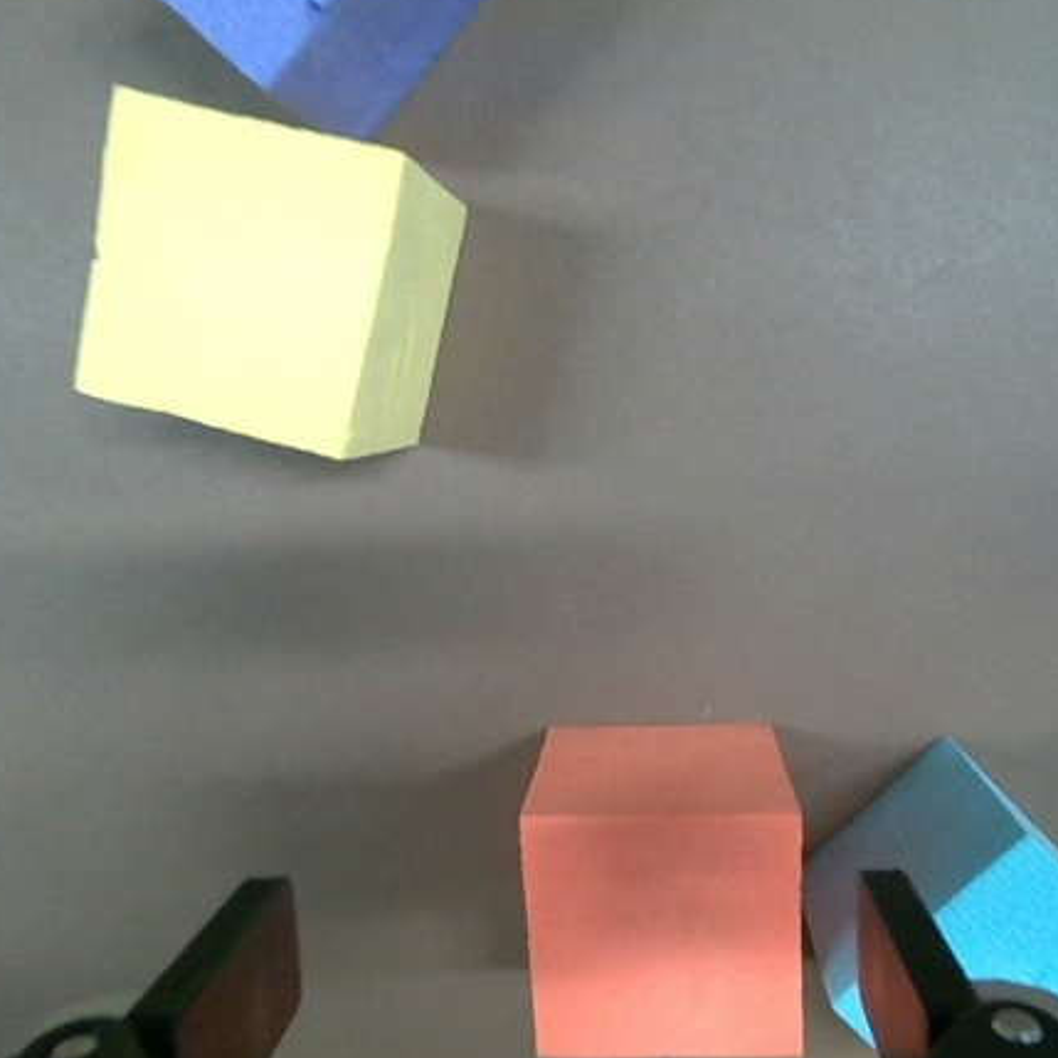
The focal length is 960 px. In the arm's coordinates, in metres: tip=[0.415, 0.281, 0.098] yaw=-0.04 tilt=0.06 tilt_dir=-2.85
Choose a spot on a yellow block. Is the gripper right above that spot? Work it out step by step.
Yellow block: at (270, 272)
Spot straight below the gripper: (619, 706)
Error right in the image: about -0.064 m
Error up in the image: about 0.110 m
Image right, in the arm's axes = (cos(yaw), sin(yaw)) = (cos(-0.04), sin(-0.04)) = (0.999, -0.040)
Image up, in the arm's axes = (-sin(yaw), cos(yaw)) = (0.040, 0.999)
Move = error right * image right + error up * image up = -0.064 * (0.999, -0.040) + 0.110 * (0.040, 0.999) = (-0.060, 0.112) m
New position = tip + move = (0.415, 0.281) + (-0.060, 0.112) = (0.355, 0.393) m
Distance to move = sqrt((-0.060)^2 + 0.112^2) = 0.127 m
Lined up (within 0.02 m)? 0.127 >= 0.02, so no
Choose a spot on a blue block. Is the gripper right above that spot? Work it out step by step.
Blue block: at (1007, 913)
Spot straight below the gripper: (619, 706)
Error right in the image: about 0.087 m
Error up in the image: about -0.029 m
Image right, in the arm's axes = (cos(yaw), sin(yaw)) = (cos(-0.04), sin(-0.04)) = (0.999, -0.040)
Image up, in the arm's axes = (-sin(yaw), cos(yaw)) = (0.040, 0.999)
Move = error right * image right + error up * image up = 0.087 * (0.999, -0.040) + (-0.029) * (0.040, 0.999) = (0.086, -0.032) m
New position = tip + move = (0.415, 0.281) + (0.086, -0.032) = (0.501, 0.249) m
Distance to move = sqrt(0.086^2 + (-0.032)^2) = 0.092 m
Lined up (within 0.02 m)? 0.092 >= 0.02, so no
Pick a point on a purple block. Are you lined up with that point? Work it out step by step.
Purple block: at (304, 13)
Spot straight below the gripper: (619, 706)
Error right in the image: about -0.054 m
Error up in the image: about 0.159 m
Image right, in the arm's axes = (cos(yaw), sin(yaw)) = (cos(-0.04), sin(-0.04)) = (0.999, -0.040)
Image up, in the arm's axes = (-sin(yaw), cos(yaw)) = (0.040, 0.999)
Move = error right * image right + error up * image up = -0.054 * (0.999, -0.040) + 0.159 * (0.040, 0.999) = (-0.048, 0.161) m
New position = tip + move = (0.415, 0.281) + (-0.048, 0.161) = (0.367, 0.442) m
Distance to move = sqrt((-0.048)^2 + 0.161^2) = 0.168 m
Lined up (within 0.02 m)? 0.168 >= 0.02, so no
